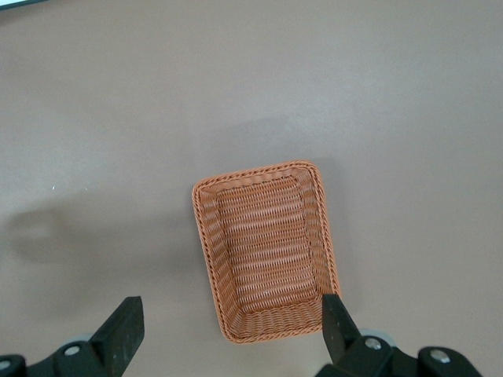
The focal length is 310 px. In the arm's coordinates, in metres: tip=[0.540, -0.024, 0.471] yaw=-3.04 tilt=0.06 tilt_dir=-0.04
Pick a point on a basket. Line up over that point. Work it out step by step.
Basket: at (255, 173)
Spot straight below the gripper: (260, 194)
Offset right in the image ≈ -0.007 m
Offset up in the image ≈ 0.045 m
Image right, in the arm's axes = (cos(yaw), sin(yaw)) = (cos(-3.04), sin(-3.04)) = (-0.995, -0.101)
Image up, in the arm's axes = (-sin(yaw), cos(yaw)) = (0.101, -0.995)
Move = offset right × image right + offset up × image up = -0.007 × (-0.995, -0.101) + 0.045 × (0.101, -0.995) = (0.012, -0.044) m
New position = tip + move = (0.540, -0.024) + (0.012, -0.044) = (0.552, -0.068) m
Length of the move = √(0.012² + (-0.044)²) = 0.046 m
Lined up before moving (within 0.02 m)? 0.046 ≥ 0.02, so no
